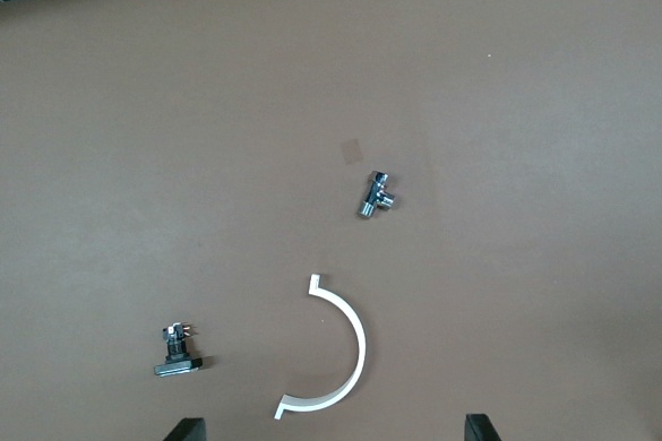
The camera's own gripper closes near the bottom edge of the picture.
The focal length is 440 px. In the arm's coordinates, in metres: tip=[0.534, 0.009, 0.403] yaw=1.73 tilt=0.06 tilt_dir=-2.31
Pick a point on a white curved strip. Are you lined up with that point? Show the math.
White curved strip: at (290, 403)
Going straight down, the gripper lands at: (370, 296)
Gap right in the image: about -0.105 m
Gap up in the image: about -0.135 m
Image right, in the arm's axes = (cos(yaw), sin(yaw)) = (cos(1.73), sin(1.73)) = (-0.159, 0.987)
Image up, in the arm's axes = (-sin(yaw), cos(yaw)) = (-0.987, -0.159)
Move = gap right * image right + gap up * image up = -0.105 * (-0.159, 0.987) + (-0.135) * (-0.987, -0.159) = (0.150, -0.082) m
Goal = tip + move = (0.534, 0.009) + (0.150, -0.082) = (0.684, -0.073) m
Length of the move = sqrt(0.150^2 + (-0.082)^2) = 0.171 m
Lined up (within 0.02 m)? 0.171 >= 0.02, so no
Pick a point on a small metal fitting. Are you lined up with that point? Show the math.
Small metal fitting: at (378, 198)
Going straight down, the gripper lands at: (370, 296)
Gap right in the image: about 0.013 m
Gap up in the image: about 0.124 m
Image right, in the arm's axes = (cos(yaw), sin(yaw)) = (cos(1.73), sin(1.73)) = (-0.159, 0.987)
Image up, in the arm's axes = (-sin(yaw), cos(yaw)) = (-0.987, -0.159)
Move = gap right * image right + gap up * image up = 0.013 * (-0.159, 0.987) + 0.124 * (-0.987, -0.159) = (-0.124, -0.007) m
Goal = tip + move = (0.534, 0.009) + (-0.124, -0.007) = (0.410, 0.002) m
Length of the move = sqrt((-0.124)^2 + (-0.007)^2) = 0.124 m
Lined up (within 0.02 m)? 0.124 >= 0.02, so no
